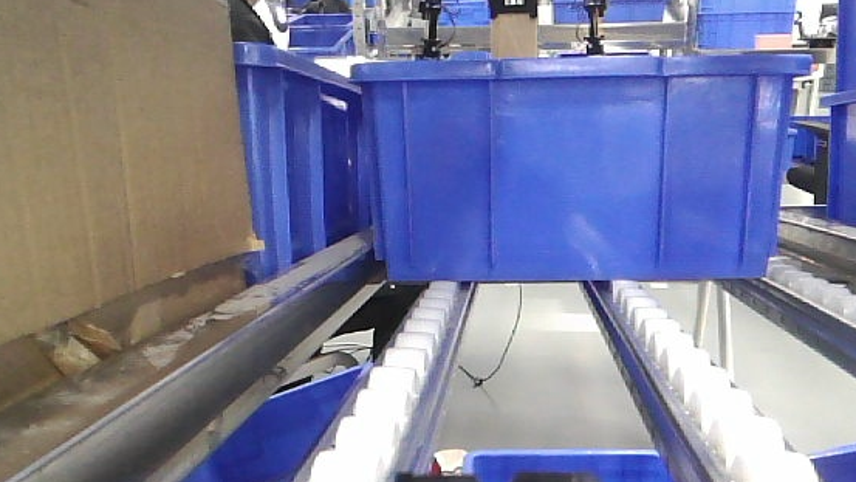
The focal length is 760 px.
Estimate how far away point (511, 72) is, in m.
0.592
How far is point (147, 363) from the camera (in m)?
0.330
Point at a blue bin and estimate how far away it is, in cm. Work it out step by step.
Position in the image: (599, 168)
Opposite edges: (376, 171), (780, 165)
Span in the image = √((780 − 376)² + (171 − 165)²) = 404 px
Actual span ≈ 32.4 cm
Distance from the camera = focal length × actual span ÷ span in the image = 760 × 32.4 ÷ 404 = 61.0 cm
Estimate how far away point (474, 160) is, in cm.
61.9
